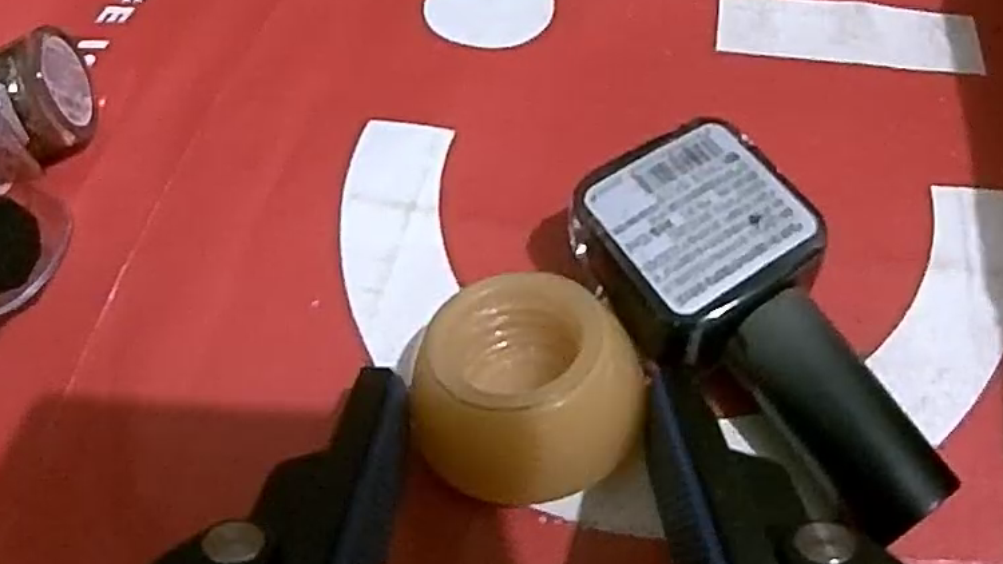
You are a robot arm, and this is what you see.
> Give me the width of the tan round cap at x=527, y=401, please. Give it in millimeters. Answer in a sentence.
The physical width of the tan round cap at x=527, y=401 comes out to 34 mm.
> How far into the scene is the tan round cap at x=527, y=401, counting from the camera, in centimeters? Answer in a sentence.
From the viewpoint of this photo, the tan round cap at x=527, y=401 is 10.6 cm away.
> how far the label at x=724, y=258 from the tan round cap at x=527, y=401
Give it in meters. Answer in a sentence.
As the crow flies, the label at x=724, y=258 to the tan round cap at x=527, y=401 is 0.038 m.
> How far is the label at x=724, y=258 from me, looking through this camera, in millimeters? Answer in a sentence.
Along the camera's viewing axis, the label at x=724, y=258 is 122 mm out.
